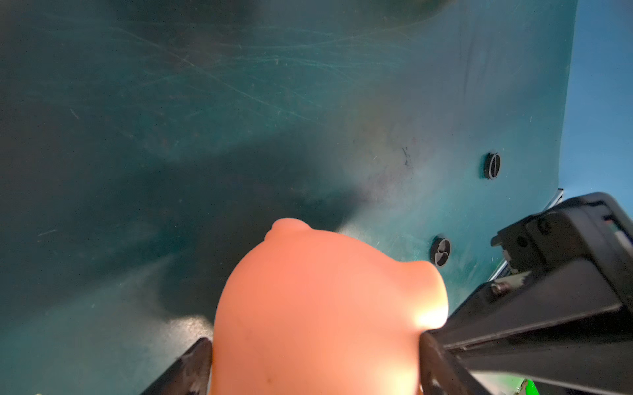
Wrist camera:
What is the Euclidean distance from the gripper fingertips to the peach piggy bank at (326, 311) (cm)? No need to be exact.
2
